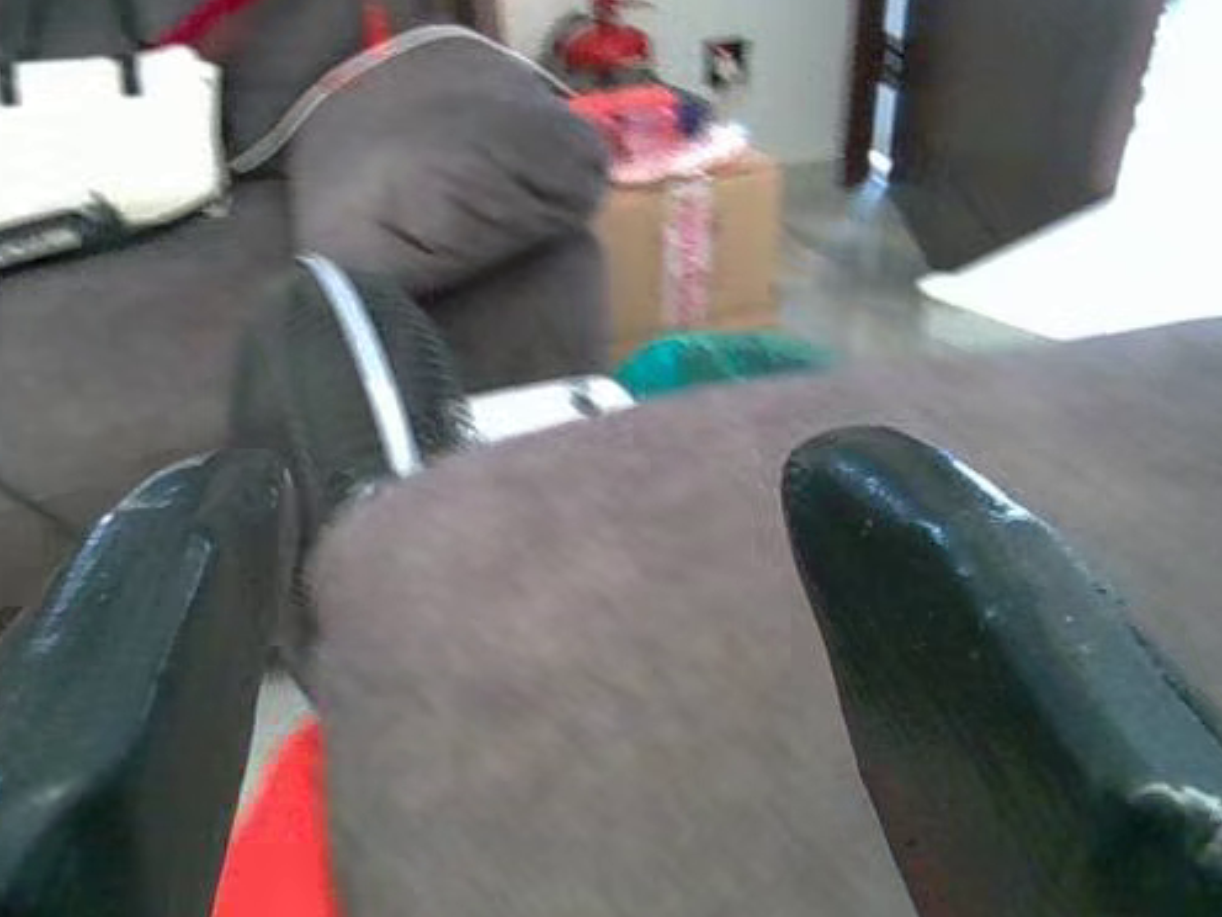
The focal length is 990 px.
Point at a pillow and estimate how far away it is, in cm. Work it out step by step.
Position in the image: (444, 163)
Opposite edges: (297, 230), (566, 107)
Span in pixels = √((566 − 297)² + (230 − 107)²) = 296 px
Actual span ≈ 25.1 cm
Distance = focal length × actual span / span in pixels = 990 × 25.1 / 296 = 83.9 cm
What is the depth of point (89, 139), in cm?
101.9
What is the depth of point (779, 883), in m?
0.290
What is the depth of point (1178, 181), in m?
1.066
